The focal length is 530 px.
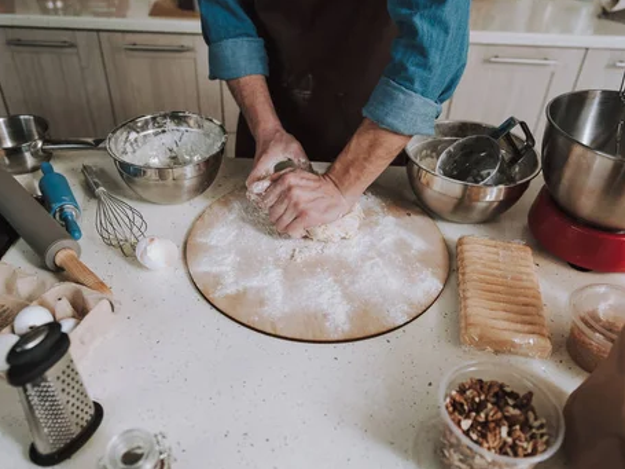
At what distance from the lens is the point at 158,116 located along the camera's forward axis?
3.72 ft

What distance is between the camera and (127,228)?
3.25 ft

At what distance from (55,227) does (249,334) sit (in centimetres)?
39

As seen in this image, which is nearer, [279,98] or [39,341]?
[39,341]

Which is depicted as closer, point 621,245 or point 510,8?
point 621,245

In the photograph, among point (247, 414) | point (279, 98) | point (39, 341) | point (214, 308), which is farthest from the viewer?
point (279, 98)

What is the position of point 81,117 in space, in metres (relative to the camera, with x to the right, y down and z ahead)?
(-1.00, -0.50, 2.27)

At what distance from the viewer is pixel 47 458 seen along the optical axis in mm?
609

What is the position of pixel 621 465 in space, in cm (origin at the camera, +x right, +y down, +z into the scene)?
(32, 24, 57)

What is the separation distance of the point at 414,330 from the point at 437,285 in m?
0.11

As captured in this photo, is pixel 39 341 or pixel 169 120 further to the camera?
pixel 169 120

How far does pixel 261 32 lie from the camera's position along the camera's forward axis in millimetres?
1232

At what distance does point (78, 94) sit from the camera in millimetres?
2192

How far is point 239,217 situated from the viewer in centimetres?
102

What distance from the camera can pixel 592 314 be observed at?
0.77 m

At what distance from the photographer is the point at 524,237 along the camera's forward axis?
1.00 meters

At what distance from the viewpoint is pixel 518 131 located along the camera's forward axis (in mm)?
2040

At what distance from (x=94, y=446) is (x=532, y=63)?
76.7 inches

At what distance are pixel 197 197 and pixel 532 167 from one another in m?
0.67

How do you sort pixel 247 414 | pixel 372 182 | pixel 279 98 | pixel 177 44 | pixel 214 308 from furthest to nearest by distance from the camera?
pixel 177 44 → pixel 279 98 → pixel 372 182 → pixel 214 308 → pixel 247 414

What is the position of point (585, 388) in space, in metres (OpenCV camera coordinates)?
(0.32, 0.18, 0.63)

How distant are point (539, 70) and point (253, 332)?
174 centimetres

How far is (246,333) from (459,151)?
0.56 metres
